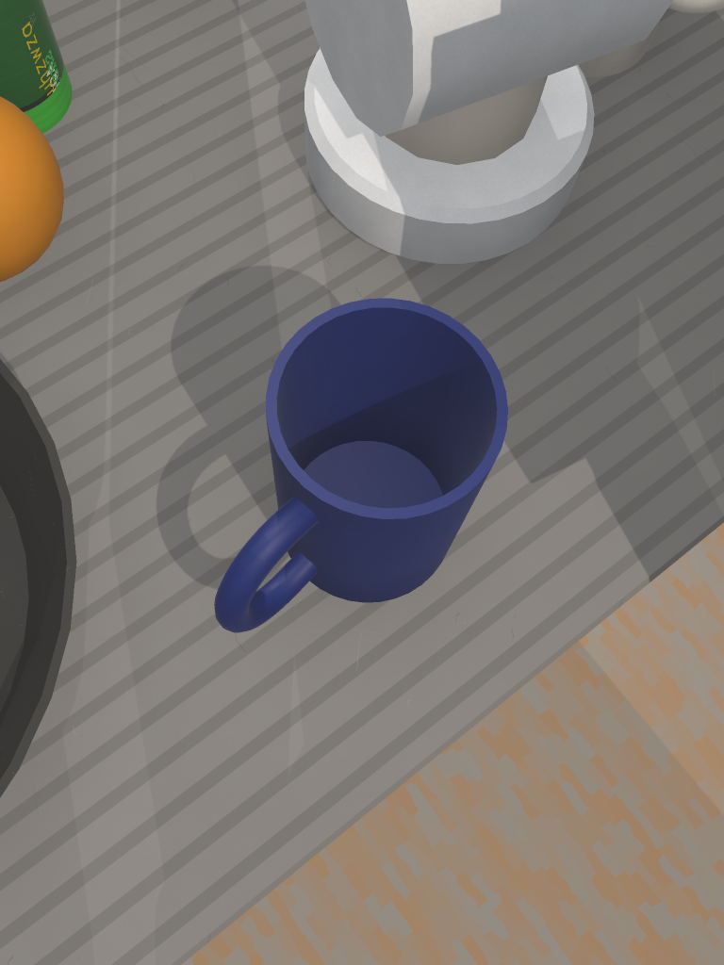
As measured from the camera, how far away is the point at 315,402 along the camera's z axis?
0.284 meters

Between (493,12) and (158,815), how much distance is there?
0.275 m

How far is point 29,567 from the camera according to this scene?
307mm

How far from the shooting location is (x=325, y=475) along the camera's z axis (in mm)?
328

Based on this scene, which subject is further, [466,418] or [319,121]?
[319,121]

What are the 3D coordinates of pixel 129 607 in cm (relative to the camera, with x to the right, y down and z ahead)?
(-8.3, 4.5, 31.2)

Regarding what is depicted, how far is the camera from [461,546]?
1.068 feet

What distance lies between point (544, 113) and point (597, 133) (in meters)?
0.054

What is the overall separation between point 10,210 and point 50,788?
0.201 m

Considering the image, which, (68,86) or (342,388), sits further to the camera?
(68,86)

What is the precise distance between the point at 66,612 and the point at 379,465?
0.412 ft

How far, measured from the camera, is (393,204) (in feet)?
1.107

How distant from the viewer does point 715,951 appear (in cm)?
91.7

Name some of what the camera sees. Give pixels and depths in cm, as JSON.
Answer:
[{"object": "mug", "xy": [372, 443], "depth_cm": 33.4}]

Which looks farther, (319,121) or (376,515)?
(319,121)

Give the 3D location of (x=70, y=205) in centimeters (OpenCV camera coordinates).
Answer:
(-12.4, -11.7, 36.9)

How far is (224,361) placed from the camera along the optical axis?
1.139ft

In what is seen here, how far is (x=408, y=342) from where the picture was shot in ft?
0.852
